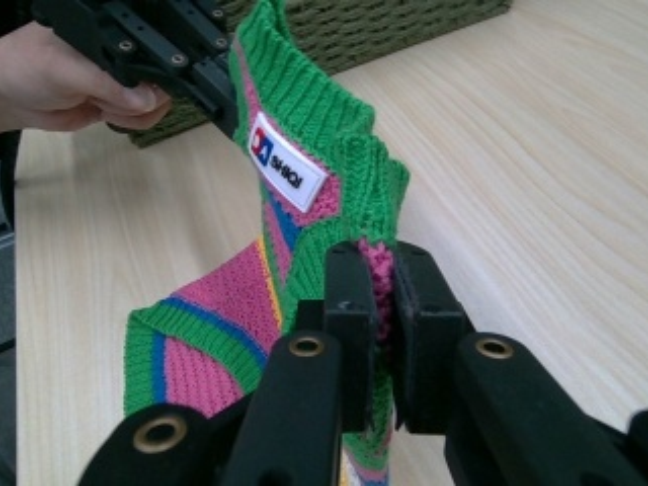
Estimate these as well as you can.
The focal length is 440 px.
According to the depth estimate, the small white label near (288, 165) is 14 centimetres from the camera.
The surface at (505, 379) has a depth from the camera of 6 centimetres.
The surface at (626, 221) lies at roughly 27 centimetres from the camera.
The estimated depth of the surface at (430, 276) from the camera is 9 centimetres.
